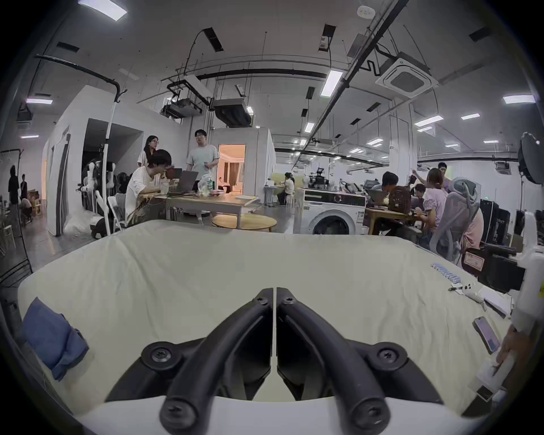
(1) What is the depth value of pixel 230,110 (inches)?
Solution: approximately 172.6 in
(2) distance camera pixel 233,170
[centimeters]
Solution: approximately 624.9 cm
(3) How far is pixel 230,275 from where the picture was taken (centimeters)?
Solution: approximately 49.5 cm
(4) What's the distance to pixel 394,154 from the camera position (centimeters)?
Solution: approximately 503.0 cm
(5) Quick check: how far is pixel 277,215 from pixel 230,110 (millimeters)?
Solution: approximately 3742 mm
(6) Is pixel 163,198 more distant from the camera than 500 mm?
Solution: yes
